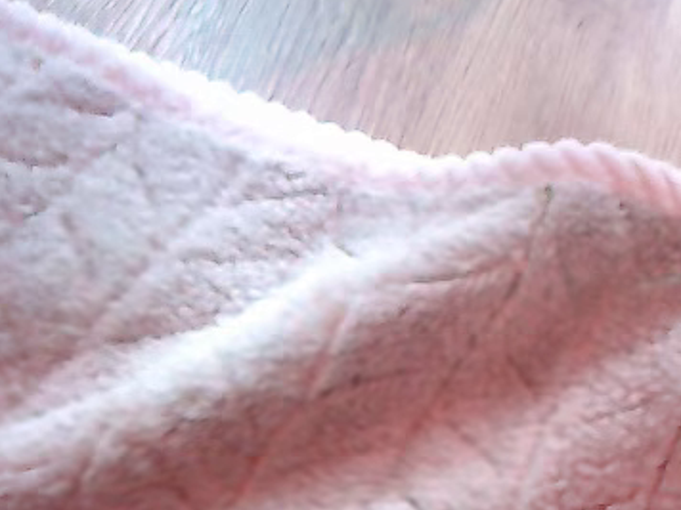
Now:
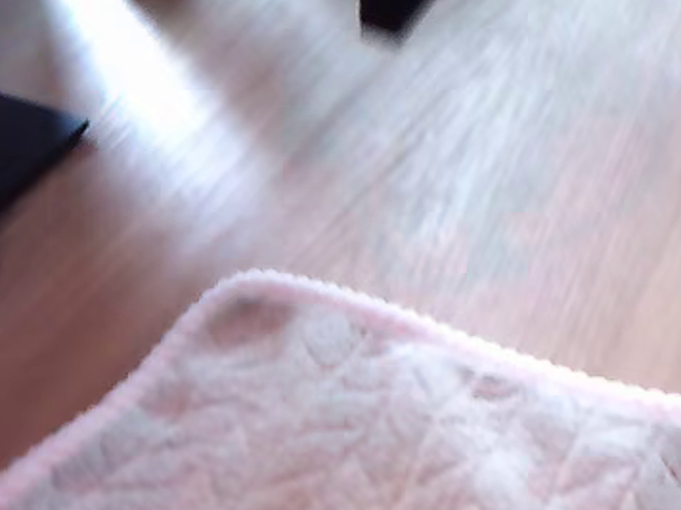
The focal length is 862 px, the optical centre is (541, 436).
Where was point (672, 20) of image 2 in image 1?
out of view
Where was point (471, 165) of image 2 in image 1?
out of view
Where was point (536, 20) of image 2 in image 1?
out of view
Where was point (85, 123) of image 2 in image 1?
out of view
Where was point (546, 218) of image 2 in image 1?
out of view
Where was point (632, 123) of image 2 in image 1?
out of view
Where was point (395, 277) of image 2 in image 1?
out of view
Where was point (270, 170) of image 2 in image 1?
out of view
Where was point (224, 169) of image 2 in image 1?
out of view
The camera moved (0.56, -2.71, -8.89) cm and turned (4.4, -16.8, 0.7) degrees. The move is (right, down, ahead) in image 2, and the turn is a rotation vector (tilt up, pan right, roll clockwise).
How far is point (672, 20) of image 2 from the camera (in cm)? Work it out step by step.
Match in image 1: out of view, so can't triangulate
Depth by eye ≈ 38.7 cm
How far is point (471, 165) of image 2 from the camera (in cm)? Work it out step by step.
Match in image 1: out of view, so can't triangulate
Depth by eye ≈ 34.7 cm
